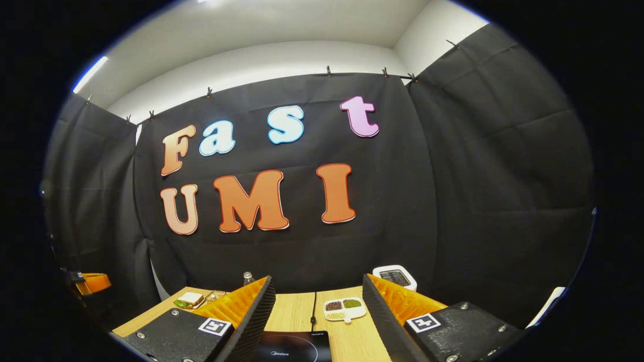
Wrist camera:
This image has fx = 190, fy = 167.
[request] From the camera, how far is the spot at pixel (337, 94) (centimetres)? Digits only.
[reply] 97
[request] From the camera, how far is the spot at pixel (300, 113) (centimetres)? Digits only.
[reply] 93
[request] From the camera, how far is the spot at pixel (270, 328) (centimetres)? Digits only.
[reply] 44
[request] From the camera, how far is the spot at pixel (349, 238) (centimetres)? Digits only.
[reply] 84
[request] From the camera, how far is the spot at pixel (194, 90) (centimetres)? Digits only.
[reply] 106
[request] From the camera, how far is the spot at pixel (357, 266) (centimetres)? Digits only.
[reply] 81
